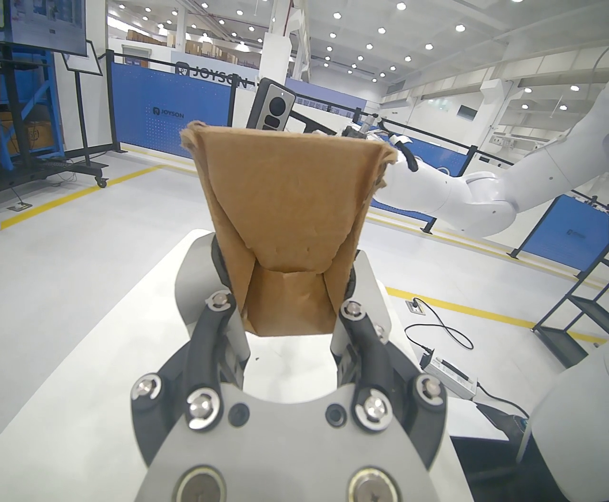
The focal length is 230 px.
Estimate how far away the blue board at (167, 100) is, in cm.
267.3
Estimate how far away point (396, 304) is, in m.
1.633
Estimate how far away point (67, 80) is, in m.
1.945
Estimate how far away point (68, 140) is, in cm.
223.9
